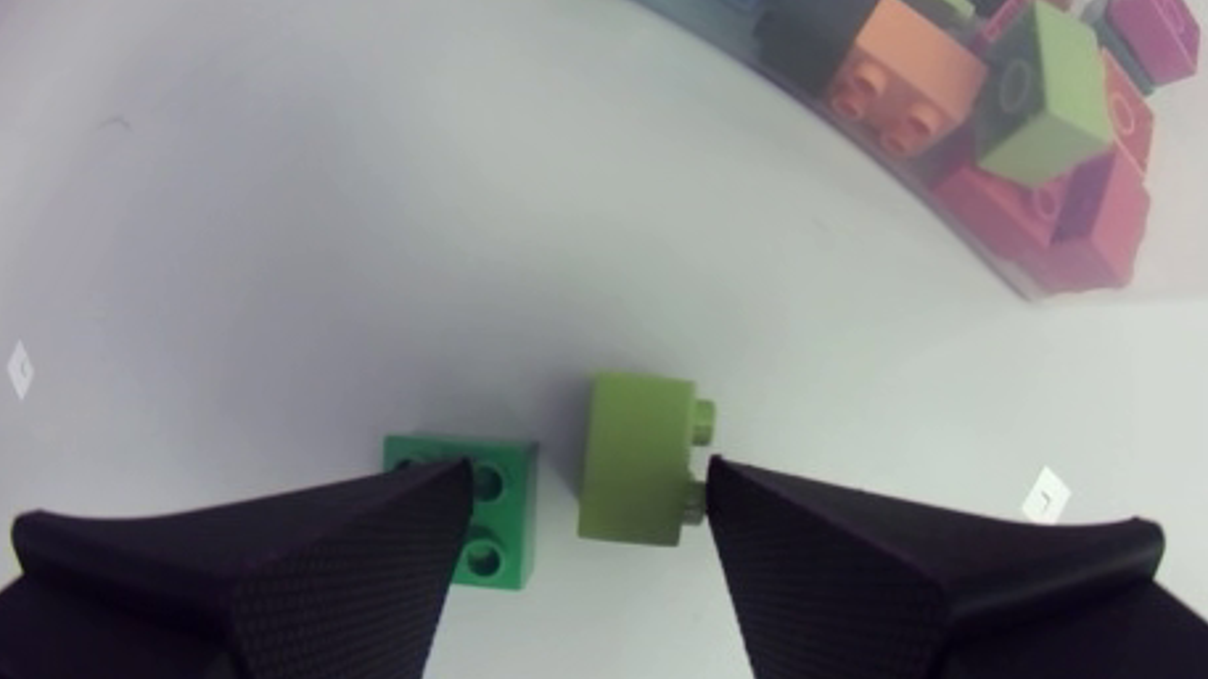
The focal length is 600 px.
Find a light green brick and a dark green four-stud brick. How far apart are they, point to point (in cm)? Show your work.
Light green brick: at (641, 458), depth ≈ 11.2 cm
Dark green four-stud brick: at (508, 524), depth ≈ 11.6 cm
Difference in the image plane ≈ 3.0 cm
Depth difference = 11.6 − 11.2 = 0.4 cm
Distance = √(difference in the image plane² + depth difference²) = √(3.0² + 0.4²) = 3.0 cm
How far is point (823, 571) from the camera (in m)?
0.07
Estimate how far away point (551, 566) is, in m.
0.14
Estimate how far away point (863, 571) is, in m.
0.06
